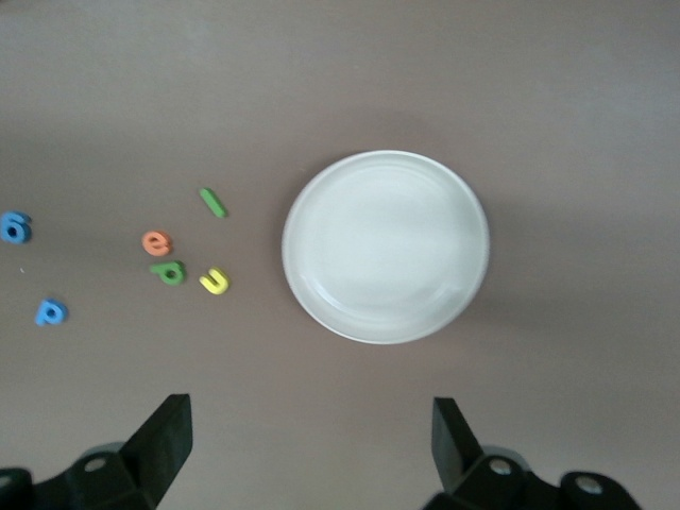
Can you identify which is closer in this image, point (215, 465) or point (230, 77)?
point (230, 77)

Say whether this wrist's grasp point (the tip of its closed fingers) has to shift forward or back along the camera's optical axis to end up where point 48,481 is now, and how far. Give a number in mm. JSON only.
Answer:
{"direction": "back", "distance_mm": 56}

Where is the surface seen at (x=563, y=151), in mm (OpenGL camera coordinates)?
(211, 101, -390)

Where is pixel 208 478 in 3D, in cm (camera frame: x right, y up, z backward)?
(-17.4, -28.8, -52.9)

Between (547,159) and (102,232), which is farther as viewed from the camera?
(102,232)

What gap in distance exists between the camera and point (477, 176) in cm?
40.0

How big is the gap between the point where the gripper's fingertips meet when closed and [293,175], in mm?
280

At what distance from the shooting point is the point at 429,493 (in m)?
0.522

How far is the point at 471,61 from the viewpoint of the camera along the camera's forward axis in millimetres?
368

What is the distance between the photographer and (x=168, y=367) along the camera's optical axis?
477 mm

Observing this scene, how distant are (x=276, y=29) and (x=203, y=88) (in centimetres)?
8.6

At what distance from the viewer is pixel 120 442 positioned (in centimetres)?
51.5

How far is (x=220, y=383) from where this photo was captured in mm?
482

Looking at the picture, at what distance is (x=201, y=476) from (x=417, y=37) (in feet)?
1.853

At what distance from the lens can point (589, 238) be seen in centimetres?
41.6

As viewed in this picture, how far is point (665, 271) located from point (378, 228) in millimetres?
304

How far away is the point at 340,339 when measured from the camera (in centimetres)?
46.0

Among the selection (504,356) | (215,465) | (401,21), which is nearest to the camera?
(401,21)

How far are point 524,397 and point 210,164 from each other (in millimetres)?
432

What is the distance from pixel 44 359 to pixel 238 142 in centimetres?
35.1

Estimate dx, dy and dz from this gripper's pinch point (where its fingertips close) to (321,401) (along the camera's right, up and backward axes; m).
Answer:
(-0.014, -0.111, -0.322)

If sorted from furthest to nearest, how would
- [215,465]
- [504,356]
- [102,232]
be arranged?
[215,465] → [504,356] → [102,232]

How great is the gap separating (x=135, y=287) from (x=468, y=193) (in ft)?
1.184

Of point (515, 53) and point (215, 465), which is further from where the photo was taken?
point (215, 465)

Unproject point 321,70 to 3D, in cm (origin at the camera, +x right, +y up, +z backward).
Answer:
(-1.9, 17.0, -37.3)

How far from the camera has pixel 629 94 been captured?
1.223 feet

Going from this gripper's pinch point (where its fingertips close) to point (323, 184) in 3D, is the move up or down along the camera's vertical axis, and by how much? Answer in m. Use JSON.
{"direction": "up", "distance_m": 0.128}
